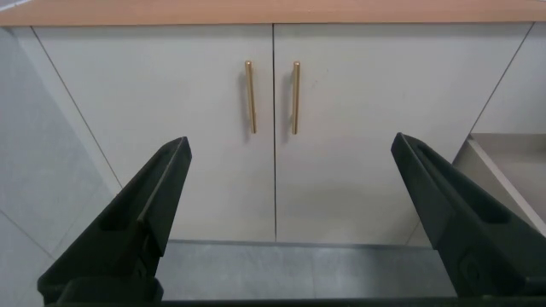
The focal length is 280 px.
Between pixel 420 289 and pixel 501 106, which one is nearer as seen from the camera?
pixel 501 106

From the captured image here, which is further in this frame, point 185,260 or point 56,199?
point 185,260

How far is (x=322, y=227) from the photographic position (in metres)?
0.81

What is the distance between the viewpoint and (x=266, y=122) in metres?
0.56

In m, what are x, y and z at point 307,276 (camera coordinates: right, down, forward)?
(0.117, 0.388, 0.886)

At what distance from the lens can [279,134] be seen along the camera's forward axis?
0.57m

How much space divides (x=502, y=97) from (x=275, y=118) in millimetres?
433

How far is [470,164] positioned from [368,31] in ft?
1.26

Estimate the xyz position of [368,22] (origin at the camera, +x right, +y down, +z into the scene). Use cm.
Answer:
(14.7, -20.2, 41.0)

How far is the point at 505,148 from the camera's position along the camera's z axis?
1.966 feet

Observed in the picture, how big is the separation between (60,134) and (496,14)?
2.616 feet

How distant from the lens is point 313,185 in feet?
2.24

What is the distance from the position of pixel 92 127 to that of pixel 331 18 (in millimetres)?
507

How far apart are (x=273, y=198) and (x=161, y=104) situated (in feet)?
1.16

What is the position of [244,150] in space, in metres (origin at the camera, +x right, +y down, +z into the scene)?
(-0.059, -0.014, 0.606)

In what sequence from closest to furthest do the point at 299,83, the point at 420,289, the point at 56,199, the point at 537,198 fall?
1. the point at 299,83
2. the point at 56,199
3. the point at 537,198
4. the point at 420,289

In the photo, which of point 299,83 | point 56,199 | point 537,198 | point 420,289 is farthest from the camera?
point 420,289

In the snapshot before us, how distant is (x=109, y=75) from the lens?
1.595ft

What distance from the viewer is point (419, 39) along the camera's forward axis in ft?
1.44

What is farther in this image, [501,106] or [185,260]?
[185,260]

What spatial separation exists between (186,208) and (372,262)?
631mm

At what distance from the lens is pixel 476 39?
43.9cm

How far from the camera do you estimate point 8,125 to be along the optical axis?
1.487 feet
